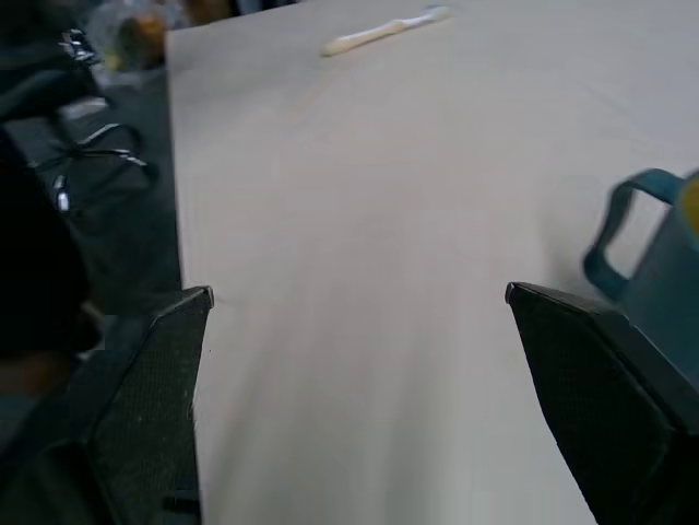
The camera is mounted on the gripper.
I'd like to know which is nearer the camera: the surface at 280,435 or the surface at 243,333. The surface at 280,435 is closest.
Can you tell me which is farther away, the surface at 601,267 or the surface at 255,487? The more distant is the surface at 601,267.
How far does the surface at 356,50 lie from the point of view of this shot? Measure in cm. It's about 50.1 centimeters away.
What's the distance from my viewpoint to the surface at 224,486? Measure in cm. Maybe 19.4 centimeters.
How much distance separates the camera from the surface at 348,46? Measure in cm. Depth: 51.1 centimeters.
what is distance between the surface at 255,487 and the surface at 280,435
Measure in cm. I get 2.4 centimeters.
